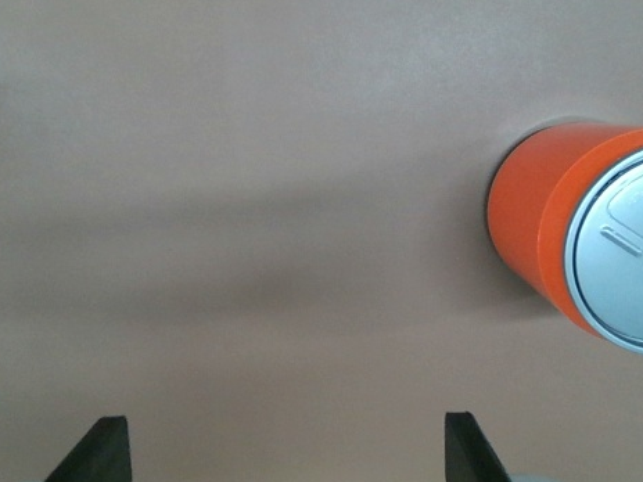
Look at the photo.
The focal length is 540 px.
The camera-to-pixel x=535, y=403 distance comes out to 65.1 cm.
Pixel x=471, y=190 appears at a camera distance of 59.4 cm.
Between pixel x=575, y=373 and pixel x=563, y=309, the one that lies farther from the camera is pixel x=575, y=373.
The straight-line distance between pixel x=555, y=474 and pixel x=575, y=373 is 13.9 cm.
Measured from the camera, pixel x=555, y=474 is 67.3 cm away.
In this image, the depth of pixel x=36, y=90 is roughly 59.0 cm.
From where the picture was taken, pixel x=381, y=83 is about 57.2 cm away.
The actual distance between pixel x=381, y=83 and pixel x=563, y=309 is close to 29.4 cm.
